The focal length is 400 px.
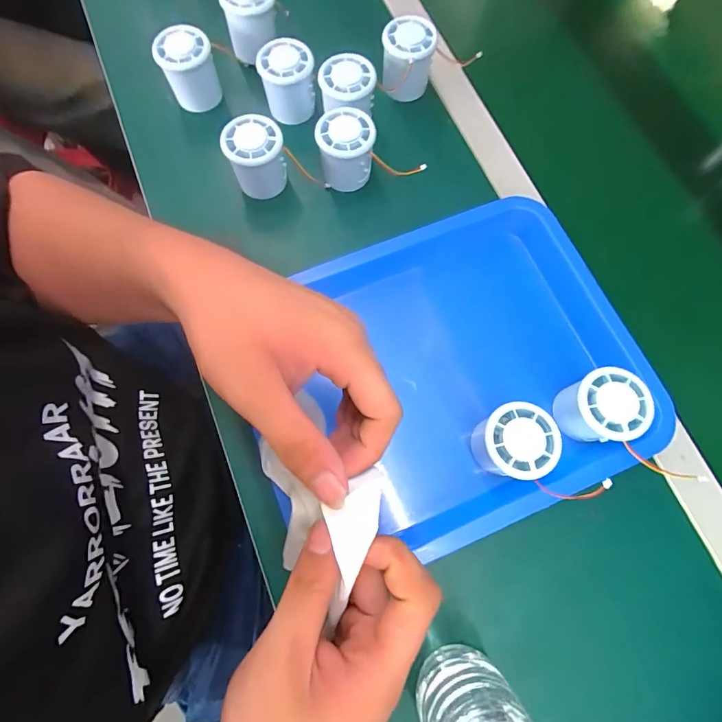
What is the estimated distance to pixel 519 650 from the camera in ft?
1.007

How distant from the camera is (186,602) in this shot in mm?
318

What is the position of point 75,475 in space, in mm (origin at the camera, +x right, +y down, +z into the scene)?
(-169, 68, 238)

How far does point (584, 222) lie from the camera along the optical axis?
112.4cm

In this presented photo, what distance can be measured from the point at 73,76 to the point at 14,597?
925 mm

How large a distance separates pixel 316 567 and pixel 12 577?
0.469ft

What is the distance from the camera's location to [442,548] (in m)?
0.308

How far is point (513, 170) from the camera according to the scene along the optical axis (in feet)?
1.595

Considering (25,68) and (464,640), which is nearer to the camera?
(464,640)

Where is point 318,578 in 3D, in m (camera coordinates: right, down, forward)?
(-0.021, 0.106, 0.197)

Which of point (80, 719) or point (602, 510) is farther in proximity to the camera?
point (602, 510)

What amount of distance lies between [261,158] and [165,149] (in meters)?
0.269

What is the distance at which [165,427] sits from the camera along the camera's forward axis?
36.0cm

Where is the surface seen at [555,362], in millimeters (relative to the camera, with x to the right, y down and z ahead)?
(201, 2, 417)

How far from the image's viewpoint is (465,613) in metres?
0.320

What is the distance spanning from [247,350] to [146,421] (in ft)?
0.684

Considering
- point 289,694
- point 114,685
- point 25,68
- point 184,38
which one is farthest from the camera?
point 25,68

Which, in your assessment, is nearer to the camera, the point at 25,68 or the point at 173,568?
the point at 173,568

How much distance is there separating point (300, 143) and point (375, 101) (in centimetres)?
10.0

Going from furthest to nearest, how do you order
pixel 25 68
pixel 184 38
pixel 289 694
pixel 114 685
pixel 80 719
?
pixel 25 68
pixel 184 38
pixel 114 685
pixel 80 719
pixel 289 694

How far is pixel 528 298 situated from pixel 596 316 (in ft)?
0.217

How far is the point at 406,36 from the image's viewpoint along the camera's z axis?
43.0 centimetres

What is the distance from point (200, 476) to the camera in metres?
0.366
